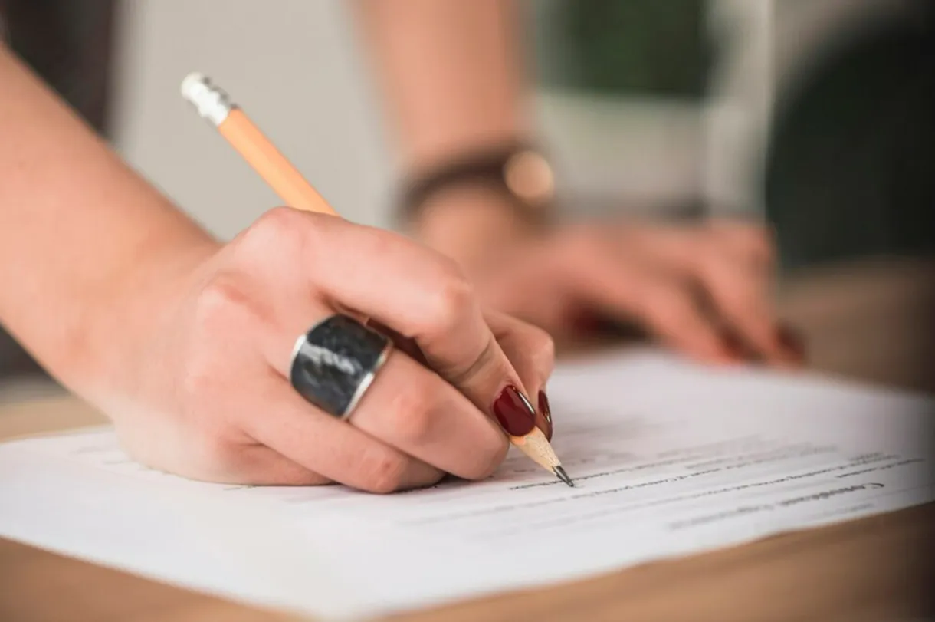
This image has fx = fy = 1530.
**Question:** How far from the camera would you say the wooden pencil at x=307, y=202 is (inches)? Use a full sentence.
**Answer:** The wooden pencil at x=307, y=202 appears at a camera distance of 15.0 inches.

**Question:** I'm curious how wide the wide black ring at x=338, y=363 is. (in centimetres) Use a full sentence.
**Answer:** The span of the wide black ring at x=338, y=363 from edge to edge is 2.1 centimetres.

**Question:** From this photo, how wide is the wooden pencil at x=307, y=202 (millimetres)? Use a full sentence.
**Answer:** In reality, the wooden pencil at x=307, y=202 is 7 millimetres wide.

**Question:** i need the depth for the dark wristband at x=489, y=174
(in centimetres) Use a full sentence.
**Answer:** Relative to the camera, the dark wristband at x=489, y=174 sits at a depth of 69.3 centimetres.

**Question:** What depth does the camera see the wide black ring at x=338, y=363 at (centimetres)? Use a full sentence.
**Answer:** Along the camera's viewing axis, the wide black ring at x=338, y=363 is 33.7 centimetres out.

